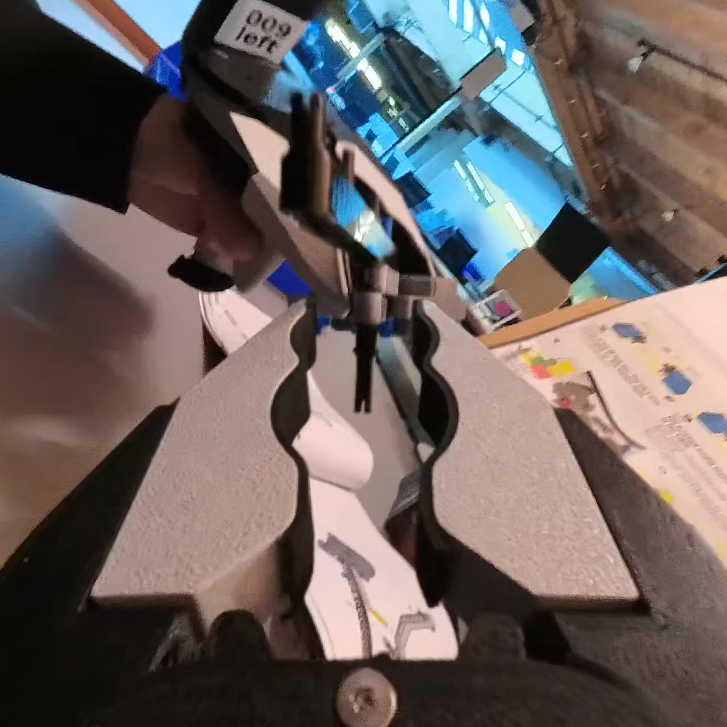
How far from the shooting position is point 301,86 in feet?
0.881

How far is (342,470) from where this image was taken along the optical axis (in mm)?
358

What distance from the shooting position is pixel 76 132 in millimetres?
247

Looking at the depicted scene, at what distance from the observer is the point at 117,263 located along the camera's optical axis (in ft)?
1.054

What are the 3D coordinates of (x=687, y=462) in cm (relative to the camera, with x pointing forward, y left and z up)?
(45.3, -28.9, -8.7)

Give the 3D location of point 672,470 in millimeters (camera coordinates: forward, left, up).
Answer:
(450, -273, -93)

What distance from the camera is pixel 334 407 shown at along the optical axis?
1.525 feet

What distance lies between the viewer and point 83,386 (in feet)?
0.781

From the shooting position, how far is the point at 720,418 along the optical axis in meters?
0.475

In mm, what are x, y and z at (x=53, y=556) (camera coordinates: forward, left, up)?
(68, 41, -25)

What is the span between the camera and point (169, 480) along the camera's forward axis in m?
0.078

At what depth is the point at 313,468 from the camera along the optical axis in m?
0.338
